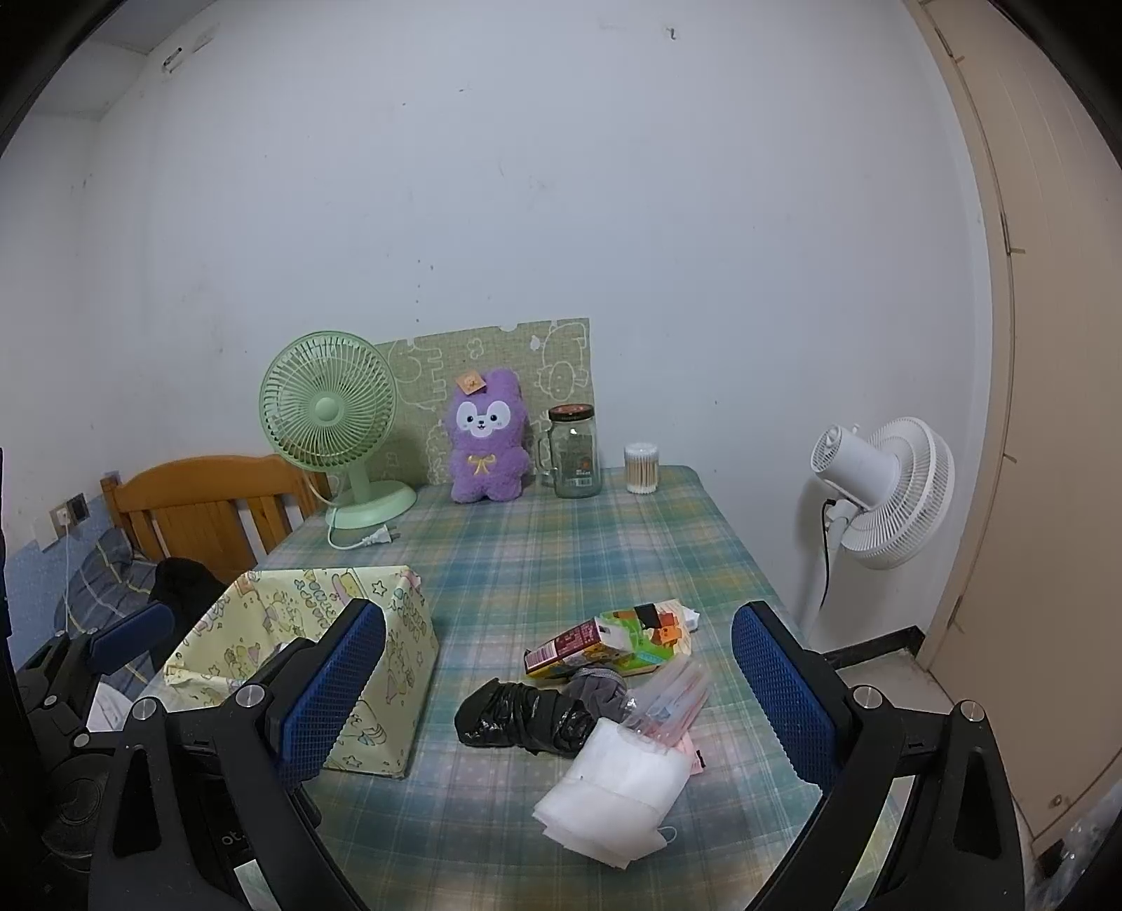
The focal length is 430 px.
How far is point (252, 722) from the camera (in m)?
0.055
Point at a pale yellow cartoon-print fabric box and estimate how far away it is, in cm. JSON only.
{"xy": [271, 608], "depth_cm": 35.7}
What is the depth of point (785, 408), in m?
0.753
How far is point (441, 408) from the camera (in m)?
0.769
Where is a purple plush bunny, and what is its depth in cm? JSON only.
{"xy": [484, 422], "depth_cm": 69.3}
